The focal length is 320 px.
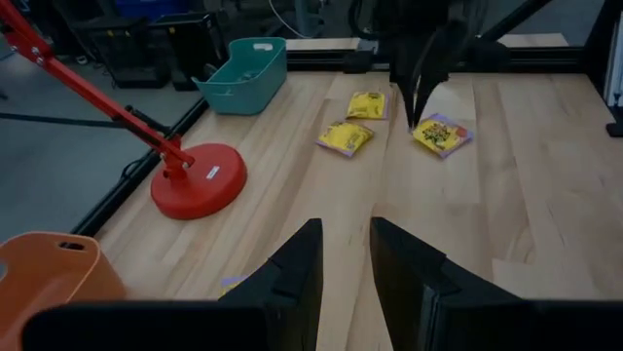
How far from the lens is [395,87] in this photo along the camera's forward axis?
0.632 meters

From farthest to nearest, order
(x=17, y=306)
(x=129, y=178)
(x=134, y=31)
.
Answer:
1. (x=134, y=31)
2. (x=129, y=178)
3. (x=17, y=306)

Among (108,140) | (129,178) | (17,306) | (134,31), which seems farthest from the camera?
(134,31)

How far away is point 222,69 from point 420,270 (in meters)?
0.716

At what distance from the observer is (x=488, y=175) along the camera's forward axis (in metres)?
0.437

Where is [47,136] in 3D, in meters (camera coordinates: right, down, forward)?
(-2.045, -0.317, 2.393)

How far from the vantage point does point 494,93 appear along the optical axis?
57.5cm

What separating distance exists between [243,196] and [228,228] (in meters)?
0.060

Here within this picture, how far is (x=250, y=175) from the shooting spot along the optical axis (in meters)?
0.504

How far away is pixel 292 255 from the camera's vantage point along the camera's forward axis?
0.076 metres

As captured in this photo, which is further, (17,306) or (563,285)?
(17,306)

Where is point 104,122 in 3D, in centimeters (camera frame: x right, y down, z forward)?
(-161.2, -43.1, 241.0)

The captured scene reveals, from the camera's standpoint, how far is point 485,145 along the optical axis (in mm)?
480

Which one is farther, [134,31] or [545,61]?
[134,31]

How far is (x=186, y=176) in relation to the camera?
1.568 feet

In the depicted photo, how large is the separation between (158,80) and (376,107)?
2.602 m

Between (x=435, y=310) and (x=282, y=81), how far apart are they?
68.6 cm

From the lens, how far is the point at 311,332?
7.5 cm

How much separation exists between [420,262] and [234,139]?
0.542 m

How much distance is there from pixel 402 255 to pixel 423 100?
1.194ft

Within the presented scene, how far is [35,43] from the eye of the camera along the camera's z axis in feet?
1.248

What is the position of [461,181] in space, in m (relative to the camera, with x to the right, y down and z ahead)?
(0.206, 0.005, 0.435)

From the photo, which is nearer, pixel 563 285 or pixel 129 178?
pixel 563 285
